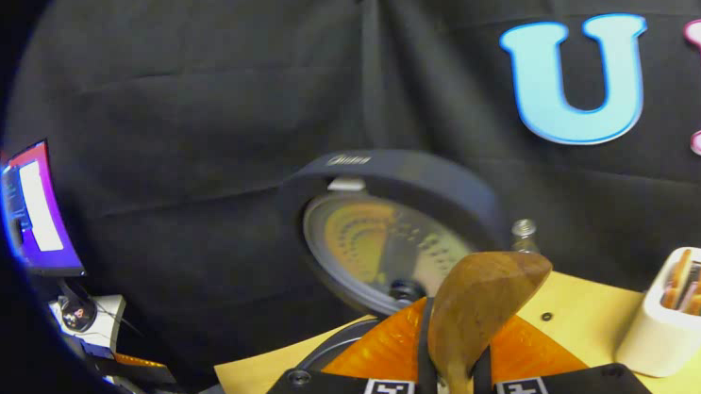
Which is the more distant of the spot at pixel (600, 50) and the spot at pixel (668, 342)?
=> the spot at pixel (600, 50)
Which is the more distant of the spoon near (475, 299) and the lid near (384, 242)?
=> the lid
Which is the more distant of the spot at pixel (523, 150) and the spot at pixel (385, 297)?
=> the spot at pixel (523, 150)
